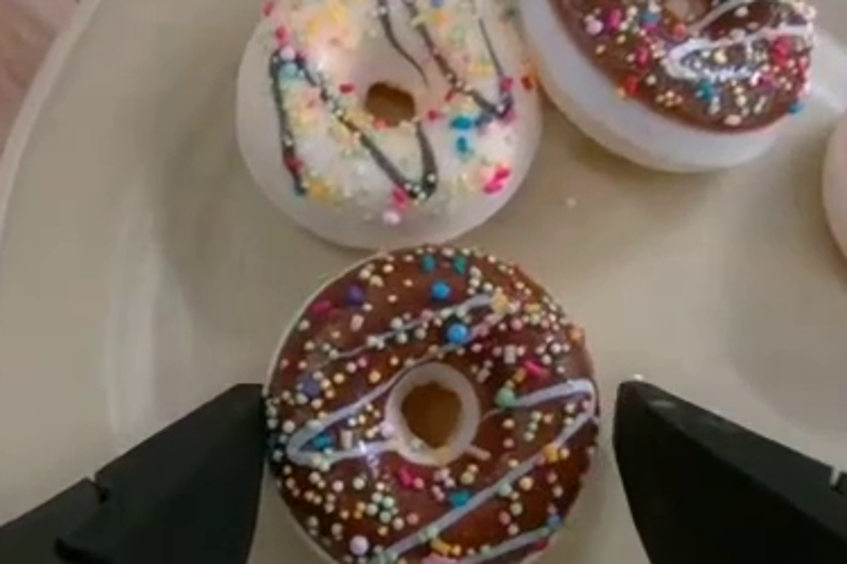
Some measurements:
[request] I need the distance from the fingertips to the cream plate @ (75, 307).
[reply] About 60 millimetres.
